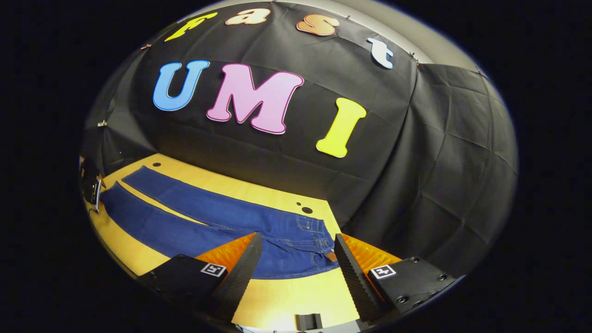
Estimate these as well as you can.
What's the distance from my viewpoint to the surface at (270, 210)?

562 mm.

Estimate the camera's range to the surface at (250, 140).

599 mm.

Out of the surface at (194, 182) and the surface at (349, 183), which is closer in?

The surface at (194, 182).

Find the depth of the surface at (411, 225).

554 mm.

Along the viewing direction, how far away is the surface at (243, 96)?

497 mm.

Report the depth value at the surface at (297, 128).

597 mm.

